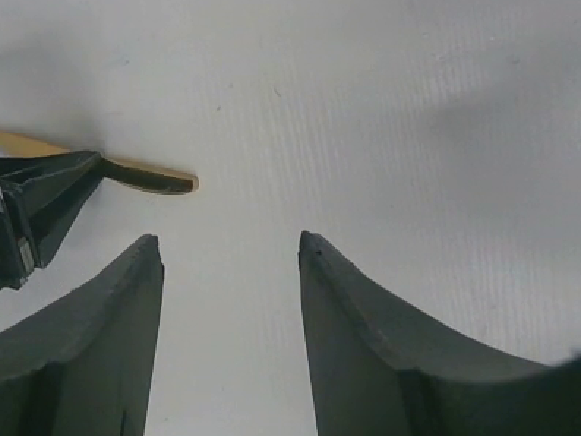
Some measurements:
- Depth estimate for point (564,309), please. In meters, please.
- 0.289 m.
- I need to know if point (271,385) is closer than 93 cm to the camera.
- Yes.
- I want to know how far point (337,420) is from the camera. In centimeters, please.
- 10.2 cm.
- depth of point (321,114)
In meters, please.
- 0.318 m.
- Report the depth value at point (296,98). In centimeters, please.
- 32.2 cm.
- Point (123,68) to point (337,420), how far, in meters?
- 0.324 m.
